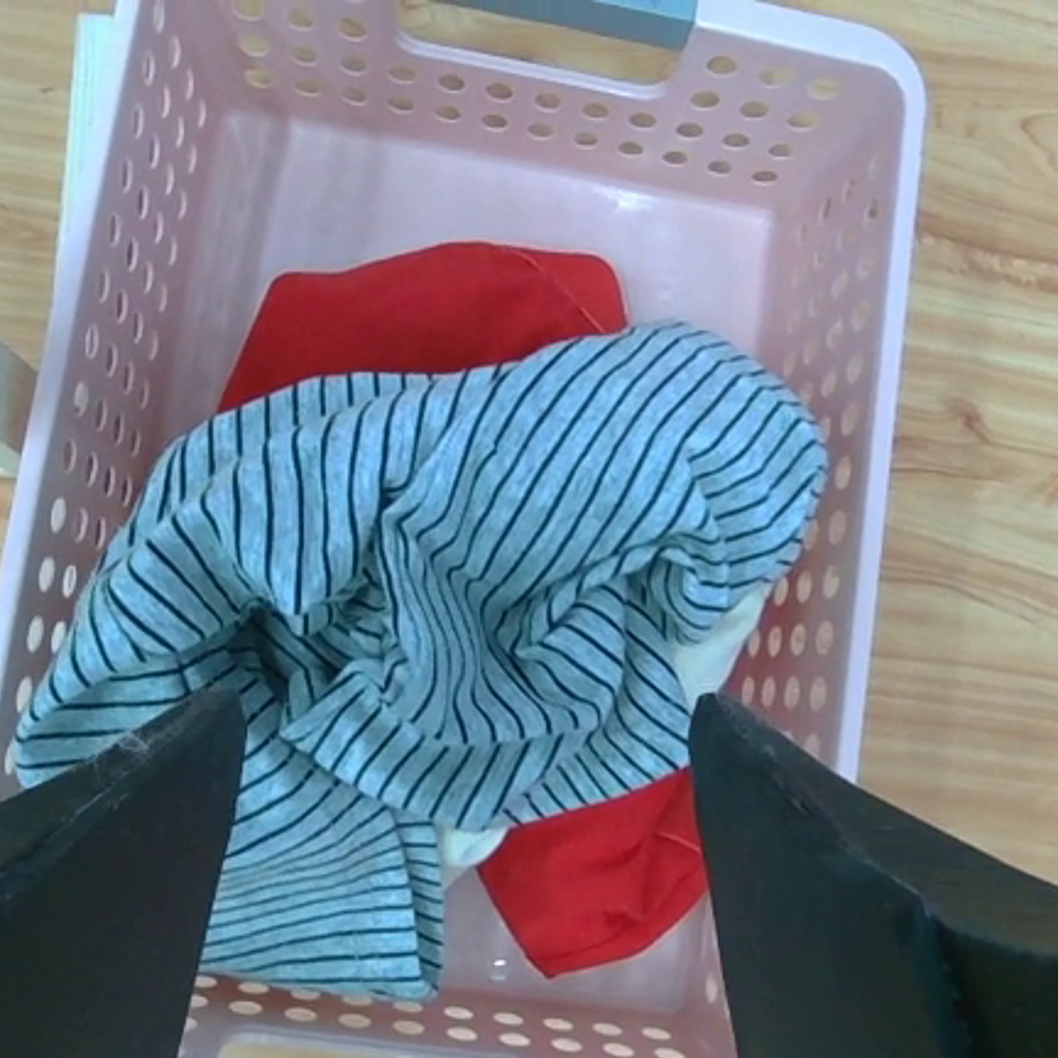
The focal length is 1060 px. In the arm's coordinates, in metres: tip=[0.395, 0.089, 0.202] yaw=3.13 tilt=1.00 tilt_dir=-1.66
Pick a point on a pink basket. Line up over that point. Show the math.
Pink basket: pixel (319, 145)
Going straight down, the gripper lands at: (442, 721)
Offset right in the image: about -0.037 m
Offset up in the image: about 0.187 m
Image right, in the arm's axes = (cos(yaw), sin(yaw)) = (cos(3.13), sin(3.13)) = (-1.000, 0.012)
Image up, in the arm's axes = (-sin(yaw), cos(yaw)) = (-0.012, -1.000)
Move = offset right * image right + offset up * image up = -0.037 * (-1.000, 0.012) + 0.187 * (-0.012, -1.000) = (0.035, -0.187) m
New position = tip + move = (0.395, 0.089) + (0.035, -0.187) = (0.430, -0.098) m
Length of the move = sqrt(0.035^2 + (-0.187)^2) = 0.190 m
Lined up before moving (within 0.02 m)? 0.190 >= 0.02, so no
